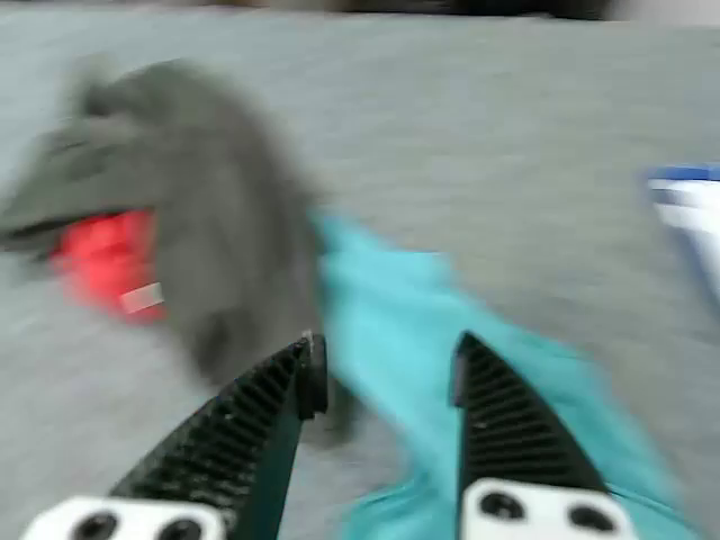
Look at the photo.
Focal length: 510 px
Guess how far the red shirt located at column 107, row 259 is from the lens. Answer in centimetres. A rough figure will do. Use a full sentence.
From the lens, the red shirt located at column 107, row 259 is about 35 cm away.

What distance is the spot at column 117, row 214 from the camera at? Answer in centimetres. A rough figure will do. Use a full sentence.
The distance from the camera to the spot at column 117, row 214 is 35 cm.

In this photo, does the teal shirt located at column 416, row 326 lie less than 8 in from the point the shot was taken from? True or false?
false

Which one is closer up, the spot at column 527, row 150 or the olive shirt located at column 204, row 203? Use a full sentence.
Out of the spot at column 527, row 150 and the olive shirt located at column 204, row 203, closest to the camera is the olive shirt located at column 204, row 203.

